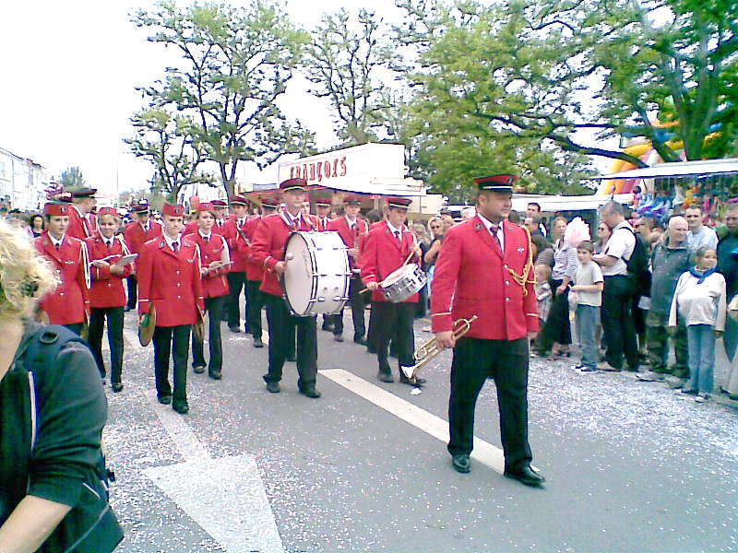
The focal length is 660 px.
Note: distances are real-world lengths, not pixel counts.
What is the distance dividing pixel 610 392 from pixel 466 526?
3472 mm

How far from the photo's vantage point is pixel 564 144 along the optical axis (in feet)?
67.7

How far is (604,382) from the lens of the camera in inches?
275

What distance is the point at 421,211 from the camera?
2227 cm

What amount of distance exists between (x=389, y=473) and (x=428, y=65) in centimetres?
1950

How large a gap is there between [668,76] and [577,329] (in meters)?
13.1

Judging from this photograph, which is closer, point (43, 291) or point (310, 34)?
point (43, 291)

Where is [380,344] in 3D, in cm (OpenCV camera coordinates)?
(12, 72, 704)

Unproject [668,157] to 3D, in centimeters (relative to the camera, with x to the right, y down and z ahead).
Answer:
(878, -350, 1947)

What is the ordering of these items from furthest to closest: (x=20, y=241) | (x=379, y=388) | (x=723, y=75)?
(x=723, y=75) > (x=379, y=388) > (x=20, y=241)

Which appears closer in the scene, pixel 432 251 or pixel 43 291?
pixel 43 291

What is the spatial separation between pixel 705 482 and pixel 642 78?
16.8 meters

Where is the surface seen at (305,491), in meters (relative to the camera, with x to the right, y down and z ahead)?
(-0.39, 1.34, 4.12)

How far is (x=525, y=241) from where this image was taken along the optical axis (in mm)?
4586

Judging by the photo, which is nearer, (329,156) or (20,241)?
(20,241)

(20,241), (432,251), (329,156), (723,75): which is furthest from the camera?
(329,156)

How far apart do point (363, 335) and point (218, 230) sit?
9.69 feet

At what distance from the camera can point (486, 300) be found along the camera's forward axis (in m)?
4.44

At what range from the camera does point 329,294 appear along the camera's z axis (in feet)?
19.5

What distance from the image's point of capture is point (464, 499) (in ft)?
13.3

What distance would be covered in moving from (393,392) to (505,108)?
14884mm

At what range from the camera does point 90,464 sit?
1541 millimetres

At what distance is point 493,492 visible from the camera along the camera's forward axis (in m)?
4.15
